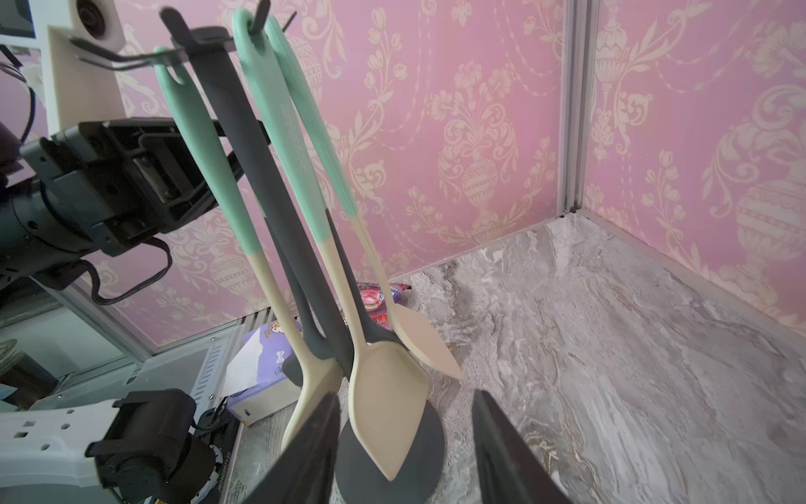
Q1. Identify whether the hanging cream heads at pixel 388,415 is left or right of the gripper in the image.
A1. left

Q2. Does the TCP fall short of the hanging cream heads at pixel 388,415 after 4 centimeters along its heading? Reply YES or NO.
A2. YES

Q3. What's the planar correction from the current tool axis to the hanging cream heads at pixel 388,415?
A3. left by 1.5 centimeters / down by 14.9 centimeters

